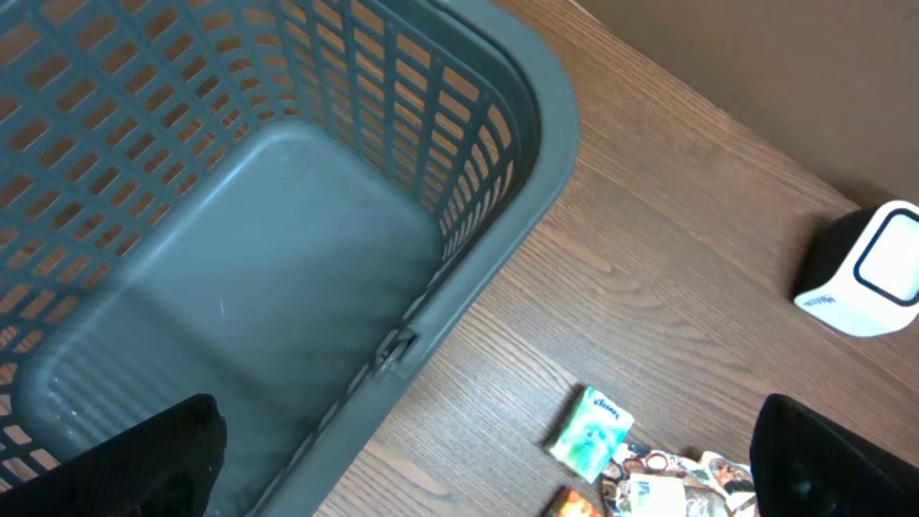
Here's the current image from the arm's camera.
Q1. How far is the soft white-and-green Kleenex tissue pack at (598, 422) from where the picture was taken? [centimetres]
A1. 44.8

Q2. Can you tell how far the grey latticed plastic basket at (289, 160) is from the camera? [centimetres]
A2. 46.6

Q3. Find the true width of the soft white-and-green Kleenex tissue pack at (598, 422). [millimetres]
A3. 52

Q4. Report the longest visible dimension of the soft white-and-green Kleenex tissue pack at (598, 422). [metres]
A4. 0.074

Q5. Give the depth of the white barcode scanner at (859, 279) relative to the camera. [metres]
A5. 0.462

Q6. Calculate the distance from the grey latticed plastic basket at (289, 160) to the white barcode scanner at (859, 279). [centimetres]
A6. 58.3

